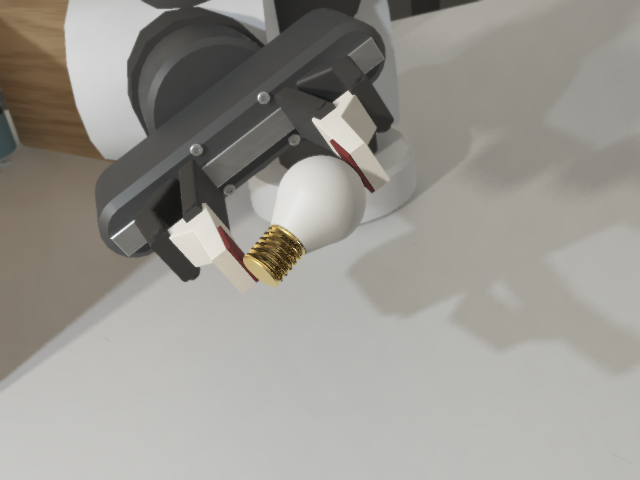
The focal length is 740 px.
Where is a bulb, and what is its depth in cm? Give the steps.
Pixel: (308, 216)
Endpoints: (250, 271), (352, 169)
Apparent span = sqrt((352 - 250)^2 + (271 - 169)^2) = 144 px
Physical span: about 4.4 cm
Depth = focal length * physical span / apparent span = 740 * 4.4 / 144 = 22.6 cm
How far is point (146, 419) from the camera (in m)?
0.39
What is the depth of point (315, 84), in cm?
29.0
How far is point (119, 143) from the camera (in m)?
0.43
